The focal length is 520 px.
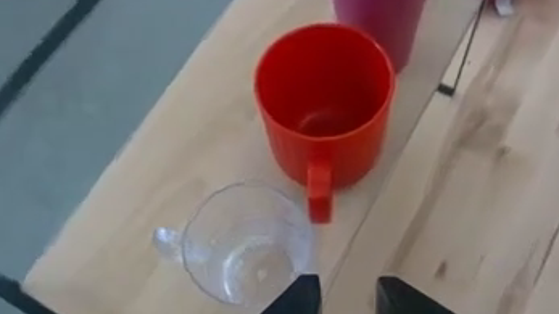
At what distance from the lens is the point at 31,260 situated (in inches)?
56.15

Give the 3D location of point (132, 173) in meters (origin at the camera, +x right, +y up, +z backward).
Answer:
(-0.114, -0.013, -0.411)

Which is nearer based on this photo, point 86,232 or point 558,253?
point 86,232

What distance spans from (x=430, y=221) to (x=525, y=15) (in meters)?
0.29

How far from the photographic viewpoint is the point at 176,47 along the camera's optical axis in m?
1.71

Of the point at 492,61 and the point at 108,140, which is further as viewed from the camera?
the point at 108,140

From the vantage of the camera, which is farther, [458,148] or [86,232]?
[458,148]

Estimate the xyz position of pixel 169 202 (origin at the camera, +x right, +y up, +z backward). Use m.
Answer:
(-0.083, -0.035, -0.397)

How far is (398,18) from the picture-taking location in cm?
36.8

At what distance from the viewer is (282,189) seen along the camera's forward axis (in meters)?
0.39

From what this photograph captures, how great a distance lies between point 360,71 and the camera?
355 millimetres

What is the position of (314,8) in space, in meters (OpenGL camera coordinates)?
(0.031, 0.128, -0.468)

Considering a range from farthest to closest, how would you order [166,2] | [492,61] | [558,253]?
[166,2] → [492,61] → [558,253]

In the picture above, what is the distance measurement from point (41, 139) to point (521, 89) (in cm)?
142.2

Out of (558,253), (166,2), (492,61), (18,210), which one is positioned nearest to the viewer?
(558,253)

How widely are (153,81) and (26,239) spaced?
1.945ft

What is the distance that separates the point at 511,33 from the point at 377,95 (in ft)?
1.17

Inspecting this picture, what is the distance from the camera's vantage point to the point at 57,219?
147.1cm

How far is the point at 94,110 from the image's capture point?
1.63m

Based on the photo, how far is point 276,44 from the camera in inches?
13.37

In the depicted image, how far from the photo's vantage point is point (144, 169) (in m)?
0.41

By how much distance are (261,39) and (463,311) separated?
310 mm

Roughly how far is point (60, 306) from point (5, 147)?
1408mm
